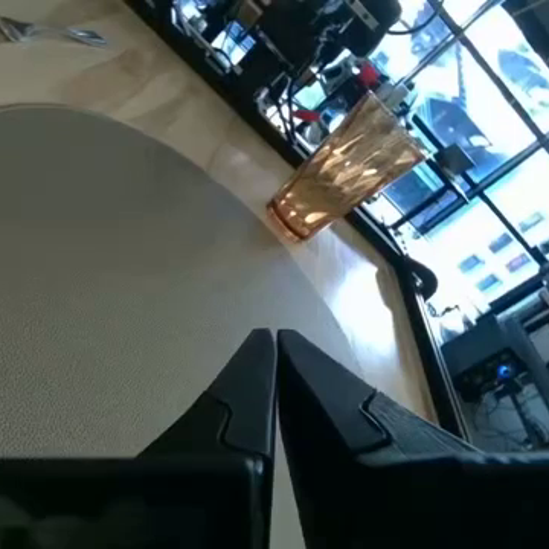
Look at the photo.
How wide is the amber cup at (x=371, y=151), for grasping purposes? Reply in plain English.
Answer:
In reality, the amber cup at (x=371, y=151) is 7 centimetres wide.
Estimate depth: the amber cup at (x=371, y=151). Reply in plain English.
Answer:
The amber cup at (x=371, y=151) has a depth from the camera of 47 centimetres.
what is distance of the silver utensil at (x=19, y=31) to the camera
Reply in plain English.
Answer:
The camera sees the silver utensil at (x=19, y=31) at a depth of 40 centimetres.
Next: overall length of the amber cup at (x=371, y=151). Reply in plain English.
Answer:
In real life, the amber cup at (x=371, y=151) is about 17 centimetres long.
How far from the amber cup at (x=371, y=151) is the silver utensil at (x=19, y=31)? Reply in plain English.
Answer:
The segment joining the silver utensil at (x=19, y=31) and the amber cup at (x=371, y=151) has a length of 32 centimetres.
